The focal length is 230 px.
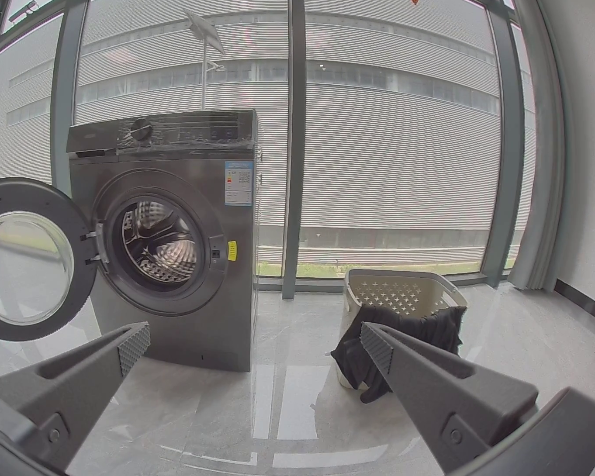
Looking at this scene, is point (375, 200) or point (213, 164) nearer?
point (213, 164)

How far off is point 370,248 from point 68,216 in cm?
143.0

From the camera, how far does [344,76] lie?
1.03 m

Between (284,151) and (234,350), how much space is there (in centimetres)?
93.5

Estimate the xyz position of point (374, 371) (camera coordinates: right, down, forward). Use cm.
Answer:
(22.4, 36.9, 59.1)

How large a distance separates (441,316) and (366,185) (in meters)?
0.82

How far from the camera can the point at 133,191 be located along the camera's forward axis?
49.9 centimetres

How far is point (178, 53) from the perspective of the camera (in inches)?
34.99

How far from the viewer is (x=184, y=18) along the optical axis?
81.8 cm

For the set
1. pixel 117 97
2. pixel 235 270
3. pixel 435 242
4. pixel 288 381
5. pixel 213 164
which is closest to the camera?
pixel 213 164

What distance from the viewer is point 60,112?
0.78 metres

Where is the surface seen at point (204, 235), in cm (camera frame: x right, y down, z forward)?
(-24.2, -0.3, 56.1)

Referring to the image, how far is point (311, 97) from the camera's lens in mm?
1059

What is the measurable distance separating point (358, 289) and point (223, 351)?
1.728 feet

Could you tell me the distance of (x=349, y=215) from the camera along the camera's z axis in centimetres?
129.6

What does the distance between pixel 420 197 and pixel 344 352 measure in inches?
42.25

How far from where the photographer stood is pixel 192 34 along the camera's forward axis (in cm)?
86.3

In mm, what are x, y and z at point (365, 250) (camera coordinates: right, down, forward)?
(409, 75, 1380)

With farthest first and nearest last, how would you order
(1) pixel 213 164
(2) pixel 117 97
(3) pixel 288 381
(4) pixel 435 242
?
1. (4) pixel 435 242
2. (2) pixel 117 97
3. (3) pixel 288 381
4. (1) pixel 213 164

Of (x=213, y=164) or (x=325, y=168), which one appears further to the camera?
(x=325, y=168)

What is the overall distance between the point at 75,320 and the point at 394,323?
1.30 meters

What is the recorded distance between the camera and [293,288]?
48.54 inches

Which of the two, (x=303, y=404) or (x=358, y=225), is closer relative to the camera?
(x=303, y=404)
